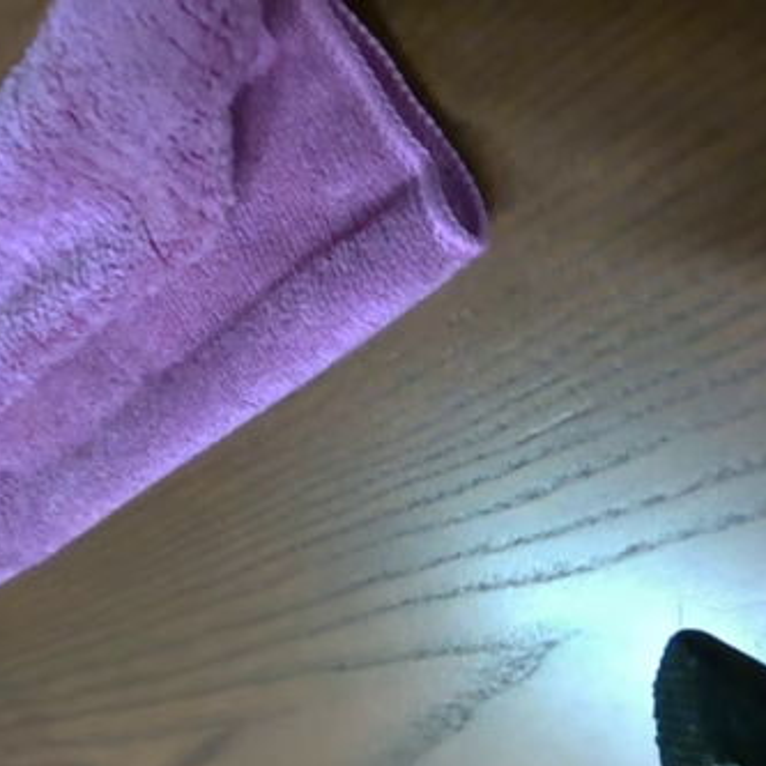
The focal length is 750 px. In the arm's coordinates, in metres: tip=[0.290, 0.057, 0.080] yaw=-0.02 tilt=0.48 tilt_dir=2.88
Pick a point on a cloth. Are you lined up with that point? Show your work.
Cloth: at (198, 205)
Where the gripper would land: (470, 452)
Offset right in the picture ≈ -0.061 m
Offset up in the picture ≈ 0.054 m
Picture right, in the arm's axes = (cos(yaw), sin(yaw)) = (cos(-0.02), sin(-0.02)) = (1.000, -0.020)
Picture up, in the arm's axes = (-sin(yaw), cos(yaw)) = (0.020, 1.000)
Move = offset right * picture right + offset up * picture up = -0.061 * (1.000, -0.020) + 0.054 * (0.020, 1.000) = (-0.060, 0.055) m
Target = tip + move = (0.290, 0.057) + (-0.060, 0.055) = (0.230, 0.112) m
Distance to move = sqrt((-0.060)^2 + 0.055^2) = 0.081 m
Lined up (within 0.02 m)? 0.081 >= 0.02, so no
